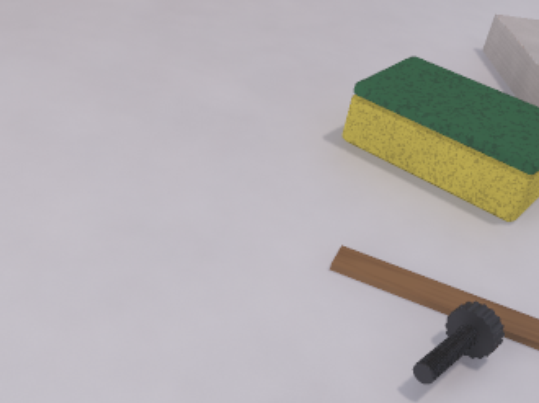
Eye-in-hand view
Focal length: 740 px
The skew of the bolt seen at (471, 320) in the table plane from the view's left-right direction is 47°.
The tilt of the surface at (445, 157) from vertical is 0°.
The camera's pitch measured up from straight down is 56°.
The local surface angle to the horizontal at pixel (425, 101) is 0°.
